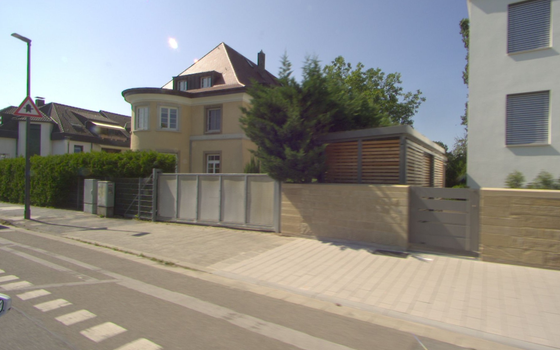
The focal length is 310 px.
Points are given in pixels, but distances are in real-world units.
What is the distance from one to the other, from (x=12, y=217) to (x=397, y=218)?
12922 millimetres

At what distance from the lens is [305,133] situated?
308 inches

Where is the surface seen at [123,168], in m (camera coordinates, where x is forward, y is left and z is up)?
(12.80, 6.29, 0.26)

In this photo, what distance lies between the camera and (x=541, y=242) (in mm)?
5248

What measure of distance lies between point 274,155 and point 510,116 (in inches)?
329

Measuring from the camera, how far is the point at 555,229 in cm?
518

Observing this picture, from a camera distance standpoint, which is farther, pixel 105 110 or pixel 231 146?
pixel 105 110

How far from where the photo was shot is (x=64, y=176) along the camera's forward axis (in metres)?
14.9

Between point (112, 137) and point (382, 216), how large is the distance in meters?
43.2

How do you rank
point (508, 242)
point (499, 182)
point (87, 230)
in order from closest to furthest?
point (508, 242) → point (87, 230) → point (499, 182)

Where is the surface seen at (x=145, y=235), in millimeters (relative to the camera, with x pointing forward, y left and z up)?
(8669, 3665, -1582)

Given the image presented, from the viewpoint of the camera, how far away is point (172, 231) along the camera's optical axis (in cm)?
934

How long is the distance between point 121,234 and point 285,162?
16.5ft

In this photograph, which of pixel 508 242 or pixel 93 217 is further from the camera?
pixel 93 217

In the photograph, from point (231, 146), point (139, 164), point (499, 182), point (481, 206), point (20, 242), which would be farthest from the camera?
point (231, 146)

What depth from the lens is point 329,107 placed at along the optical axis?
8.67 meters

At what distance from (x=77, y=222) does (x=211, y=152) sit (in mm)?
11647

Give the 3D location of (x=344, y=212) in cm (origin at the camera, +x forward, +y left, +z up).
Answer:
(732, -151, -84)

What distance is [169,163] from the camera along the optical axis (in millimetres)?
12058

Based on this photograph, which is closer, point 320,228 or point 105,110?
point 320,228

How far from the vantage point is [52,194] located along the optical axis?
15301 mm

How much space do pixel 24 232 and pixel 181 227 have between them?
13.9 feet

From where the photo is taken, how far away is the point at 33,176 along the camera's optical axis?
1660 centimetres
